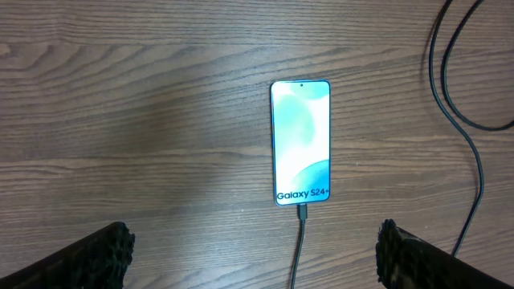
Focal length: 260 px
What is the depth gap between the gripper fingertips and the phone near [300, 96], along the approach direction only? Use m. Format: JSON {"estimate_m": 0.242}
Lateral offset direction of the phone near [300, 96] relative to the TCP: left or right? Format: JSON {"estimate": "right"}
